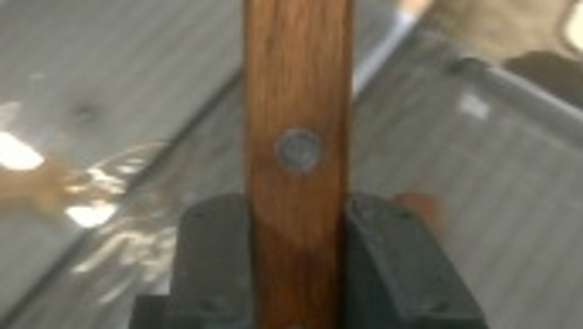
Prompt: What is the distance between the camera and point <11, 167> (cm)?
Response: The depth is 28.7 cm.

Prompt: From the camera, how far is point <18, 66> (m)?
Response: Roughly 0.321 m from the viewpoint.

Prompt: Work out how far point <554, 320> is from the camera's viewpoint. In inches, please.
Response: Close to 10.8 in.

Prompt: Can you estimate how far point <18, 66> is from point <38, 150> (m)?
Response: About 0.046 m.

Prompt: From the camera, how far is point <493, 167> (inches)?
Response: 12.0 in, roughly.

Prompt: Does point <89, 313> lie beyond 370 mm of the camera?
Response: no

